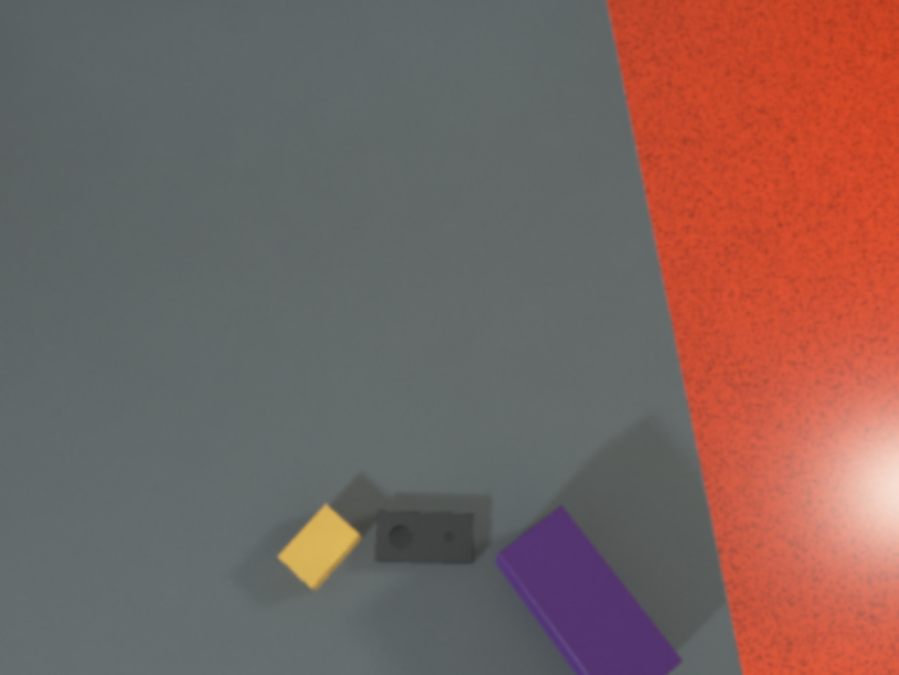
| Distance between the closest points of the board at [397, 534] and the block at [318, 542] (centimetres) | 1.1 cm |
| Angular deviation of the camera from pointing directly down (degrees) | 23° |
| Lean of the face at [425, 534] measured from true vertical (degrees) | 90° |
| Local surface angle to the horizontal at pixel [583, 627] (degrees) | 0° |
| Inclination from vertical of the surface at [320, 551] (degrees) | 90° |
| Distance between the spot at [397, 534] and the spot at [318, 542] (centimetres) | 5.6 cm |
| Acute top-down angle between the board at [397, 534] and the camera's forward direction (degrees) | 86° |
